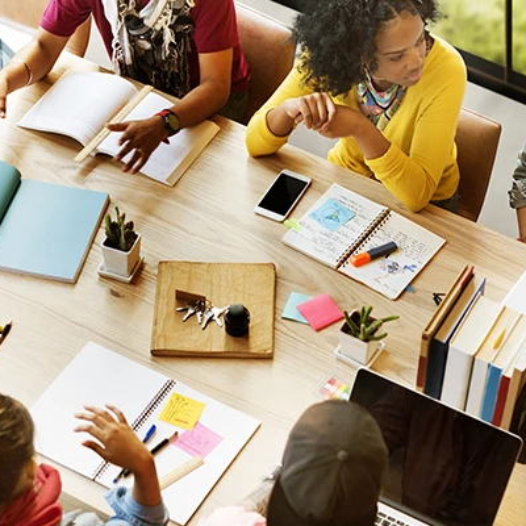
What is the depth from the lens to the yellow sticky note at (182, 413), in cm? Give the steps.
Edges: (164, 405), (200, 418)
True size parallel to the image plane ~ 7.3 cm
Size in the image = sqrt((200 - 164)**2 + (418 - 405)**2) = 38 px
Focal length ~ 1010 px
Distance = focal length * true size / size in the image = 1010 * 7.3 / 38 = 194.0 cm
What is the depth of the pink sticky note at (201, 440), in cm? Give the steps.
Edges: (181, 432), (211, 451)
True size parallel to the image plane ~ 6.8 cm
Size in the image = sqrt((211 - 181)**2 + (451 - 432)**2) = 36 px
Distance = focal length * true size / size in the image = 1010 * 6.8 / 36 = 190.8 cm
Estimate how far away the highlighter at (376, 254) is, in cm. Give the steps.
Edges: (350, 263), (397, 245)
True size parallel to the image plane ~ 11.2 cm
Size in the image = sqrt((397 - 350)**2 + (263 - 245)**2) = 50 px
Distance = focal length * true size / size in the image = 1010 * 11.2 / 50 = 226.2 cm
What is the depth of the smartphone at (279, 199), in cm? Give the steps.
Edges: (298, 173), (267, 218)
True size parallel to the image plane ~ 12.6 cm
Size in the image = sqrt((298 - 267)**2 + (218 - 173)**2) = 55 px
Distance = focal length * true size / size in the image = 1010 * 12.6 / 55 = 231.4 cm
